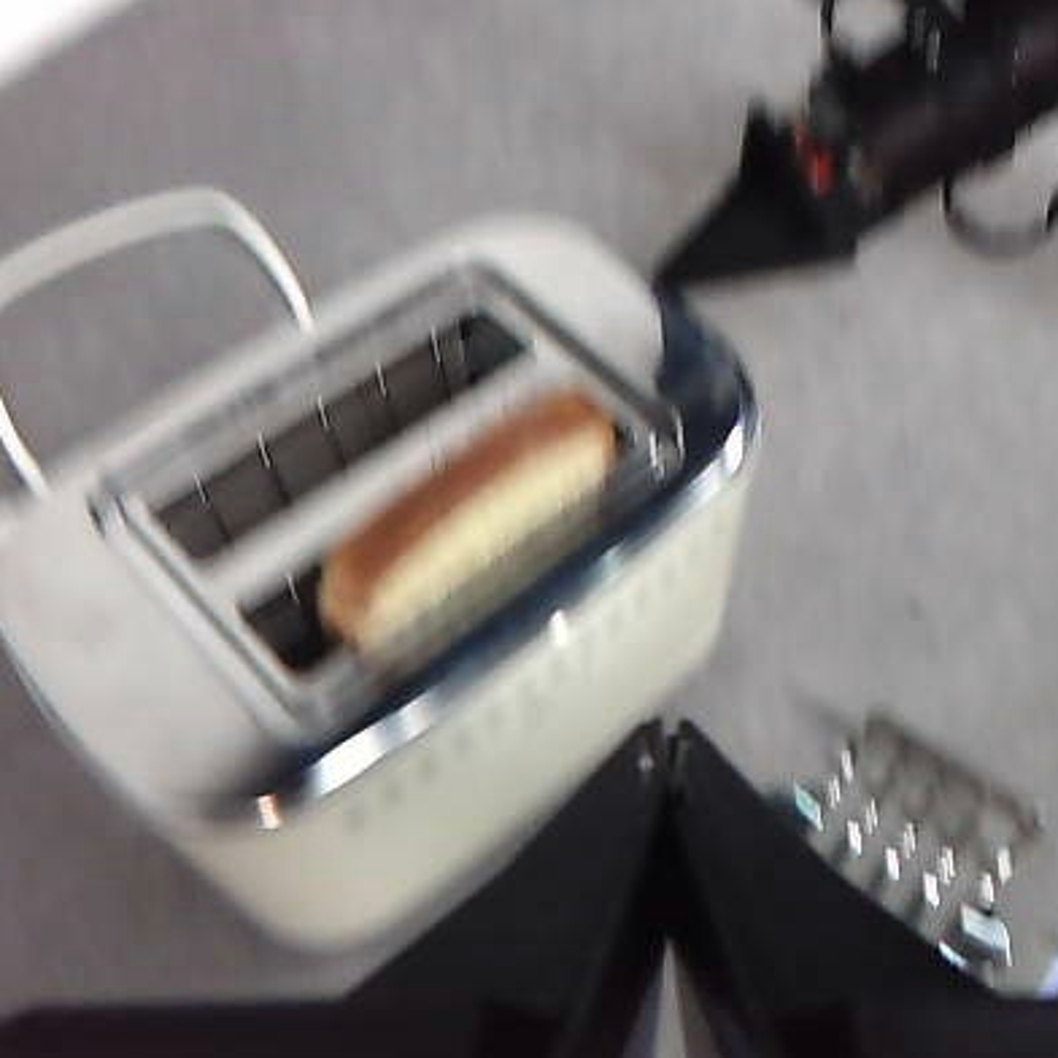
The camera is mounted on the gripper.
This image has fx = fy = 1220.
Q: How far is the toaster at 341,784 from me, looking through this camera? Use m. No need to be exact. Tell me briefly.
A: Close to 0.35 meters.
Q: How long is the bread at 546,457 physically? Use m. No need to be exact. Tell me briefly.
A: I'd say 0.12 meters.
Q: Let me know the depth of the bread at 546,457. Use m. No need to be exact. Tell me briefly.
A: About 0.39 meters.
